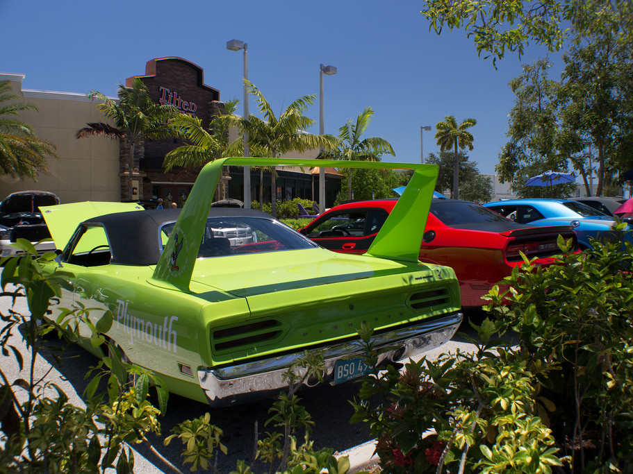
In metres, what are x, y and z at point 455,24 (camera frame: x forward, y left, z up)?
(3.86, -1.15, 1.75)

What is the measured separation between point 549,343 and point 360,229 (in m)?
4.38

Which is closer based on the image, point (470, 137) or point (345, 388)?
point (345, 388)

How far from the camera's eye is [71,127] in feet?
80.6

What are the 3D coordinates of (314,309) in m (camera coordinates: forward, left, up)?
(2.67, 0.01, -0.41)

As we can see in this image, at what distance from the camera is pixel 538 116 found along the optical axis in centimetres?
1766

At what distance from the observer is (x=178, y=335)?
97.8 inches

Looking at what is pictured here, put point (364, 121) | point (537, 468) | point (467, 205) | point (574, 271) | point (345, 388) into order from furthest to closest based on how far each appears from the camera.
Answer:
point (364, 121)
point (467, 205)
point (345, 388)
point (574, 271)
point (537, 468)

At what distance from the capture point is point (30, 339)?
137cm

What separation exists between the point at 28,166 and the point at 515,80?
2119cm

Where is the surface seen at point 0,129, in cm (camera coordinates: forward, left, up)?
(2151, 1435, 489)

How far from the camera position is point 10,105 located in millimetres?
22625

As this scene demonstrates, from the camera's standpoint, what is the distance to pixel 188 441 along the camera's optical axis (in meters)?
1.57

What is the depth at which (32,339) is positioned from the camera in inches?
54.1

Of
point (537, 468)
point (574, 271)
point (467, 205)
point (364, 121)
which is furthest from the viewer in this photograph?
point (364, 121)

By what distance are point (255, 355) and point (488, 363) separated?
1.25 m

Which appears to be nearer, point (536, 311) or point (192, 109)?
point (536, 311)

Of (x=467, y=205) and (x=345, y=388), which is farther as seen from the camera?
(x=467, y=205)

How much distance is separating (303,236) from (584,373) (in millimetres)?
2774

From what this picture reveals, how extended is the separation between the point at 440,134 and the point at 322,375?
48.6 metres

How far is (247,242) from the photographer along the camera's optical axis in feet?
14.4

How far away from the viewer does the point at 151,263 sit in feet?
11.0

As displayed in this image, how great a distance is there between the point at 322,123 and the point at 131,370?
2047 centimetres
